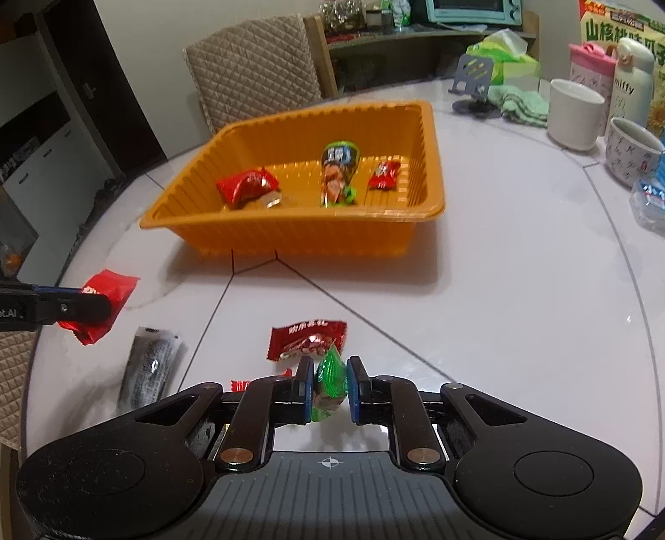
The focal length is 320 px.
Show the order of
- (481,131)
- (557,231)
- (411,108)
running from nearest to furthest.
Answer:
(557,231) → (411,108) → (481,131)

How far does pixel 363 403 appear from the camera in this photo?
0.091m

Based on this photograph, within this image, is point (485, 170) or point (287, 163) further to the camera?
point (287, 163)

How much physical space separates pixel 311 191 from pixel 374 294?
160 mm

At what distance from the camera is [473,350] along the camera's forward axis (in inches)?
7.89

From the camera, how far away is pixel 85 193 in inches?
83.44

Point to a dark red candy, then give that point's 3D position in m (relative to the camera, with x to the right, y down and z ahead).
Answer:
[309, 338], at (-0.016, 0.047, 0.215)

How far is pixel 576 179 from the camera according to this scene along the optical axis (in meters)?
0.293

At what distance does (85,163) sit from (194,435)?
3.199m

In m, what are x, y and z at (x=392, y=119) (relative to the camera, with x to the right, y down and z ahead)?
(0.070, -0.178, 0.341)

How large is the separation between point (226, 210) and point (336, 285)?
187mm

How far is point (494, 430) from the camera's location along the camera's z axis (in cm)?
5.9

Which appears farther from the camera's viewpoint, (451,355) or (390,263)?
(390,263)

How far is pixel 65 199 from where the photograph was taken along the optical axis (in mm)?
1835

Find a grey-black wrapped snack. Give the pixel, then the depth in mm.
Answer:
(151, 365), 218 mm

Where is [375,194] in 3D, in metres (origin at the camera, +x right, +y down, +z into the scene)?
(0.045, -0.078, 0.325)

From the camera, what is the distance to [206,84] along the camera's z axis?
93.1cm

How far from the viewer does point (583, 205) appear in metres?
0.264

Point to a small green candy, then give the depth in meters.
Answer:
(329, 382), 0.125 meters

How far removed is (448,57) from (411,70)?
0.224 m
